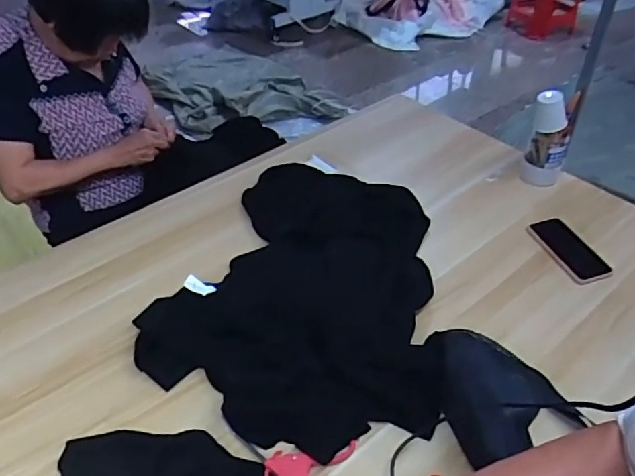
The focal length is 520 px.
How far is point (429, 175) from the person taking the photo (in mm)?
1184

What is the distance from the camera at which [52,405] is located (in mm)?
781

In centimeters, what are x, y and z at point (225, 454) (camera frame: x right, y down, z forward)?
(-12.3, 28.8, 69.5)

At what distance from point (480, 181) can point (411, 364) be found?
54.6 cm

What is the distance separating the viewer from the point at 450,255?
1.00 m

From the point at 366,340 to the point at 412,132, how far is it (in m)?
0.66

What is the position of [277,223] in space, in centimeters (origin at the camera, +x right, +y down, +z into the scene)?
(-7.8, -2.8, 102.6)

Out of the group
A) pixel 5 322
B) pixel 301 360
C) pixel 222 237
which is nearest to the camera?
pixel 301 360

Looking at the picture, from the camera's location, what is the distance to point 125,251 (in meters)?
1.01

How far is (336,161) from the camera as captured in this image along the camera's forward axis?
48.53 inches

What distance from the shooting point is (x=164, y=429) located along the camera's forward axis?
74.7 centimetres

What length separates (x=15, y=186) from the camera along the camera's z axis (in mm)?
1124

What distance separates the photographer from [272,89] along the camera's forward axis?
2864 millimetres

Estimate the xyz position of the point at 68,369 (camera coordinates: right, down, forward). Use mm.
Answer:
(-396, 209, 834)

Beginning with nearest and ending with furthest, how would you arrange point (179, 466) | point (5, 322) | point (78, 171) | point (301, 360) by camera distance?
point (179, 466), point (301, 360), point (5, 322), point (78, 171)

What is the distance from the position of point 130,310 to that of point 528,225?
0.78 meters

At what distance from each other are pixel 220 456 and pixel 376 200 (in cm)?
59.9

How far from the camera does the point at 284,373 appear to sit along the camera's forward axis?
76.4 cm

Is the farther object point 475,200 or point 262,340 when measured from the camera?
point 475,200

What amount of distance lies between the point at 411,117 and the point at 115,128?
0.73m

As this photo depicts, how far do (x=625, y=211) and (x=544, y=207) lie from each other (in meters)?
0.16

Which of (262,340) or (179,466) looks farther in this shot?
(262,340)

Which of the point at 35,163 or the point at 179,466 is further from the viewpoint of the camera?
the point at 35,163
